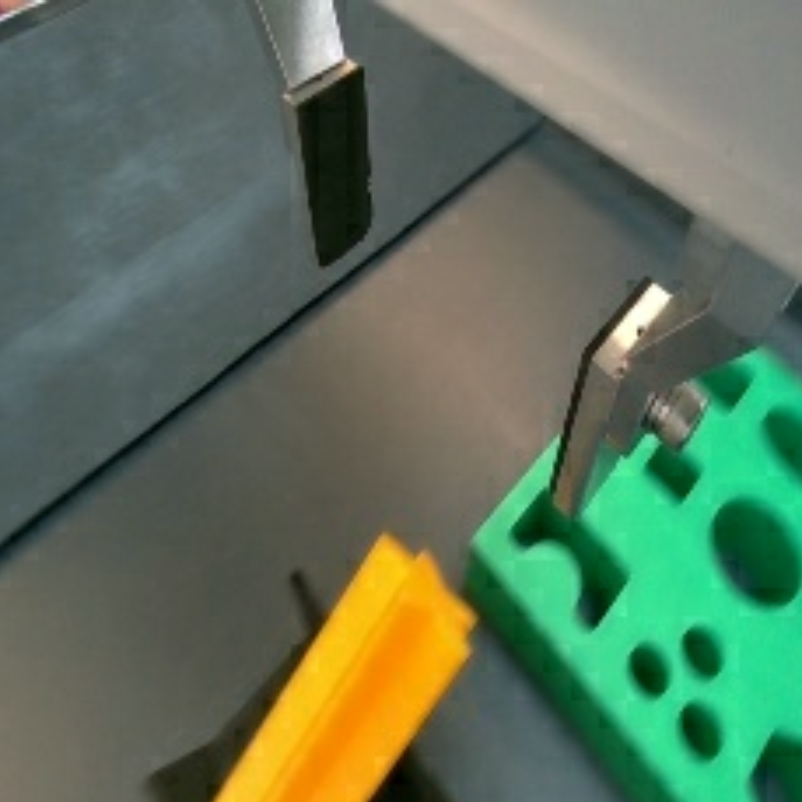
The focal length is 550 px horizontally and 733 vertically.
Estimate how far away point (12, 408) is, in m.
0.35
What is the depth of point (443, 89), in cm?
49.9
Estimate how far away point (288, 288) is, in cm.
43.5
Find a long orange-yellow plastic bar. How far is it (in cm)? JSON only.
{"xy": [393, 639], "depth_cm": 21.9}
